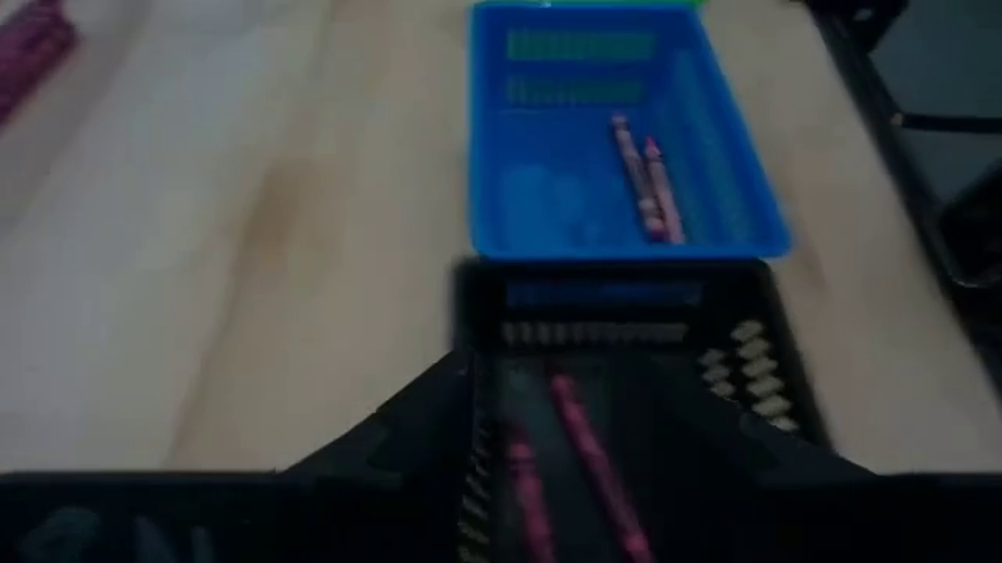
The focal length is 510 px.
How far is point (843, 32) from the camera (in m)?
0.347
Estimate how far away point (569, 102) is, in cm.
28.6
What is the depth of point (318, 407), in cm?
20.1
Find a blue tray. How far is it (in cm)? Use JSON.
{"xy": [572, 61], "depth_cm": 26.7}
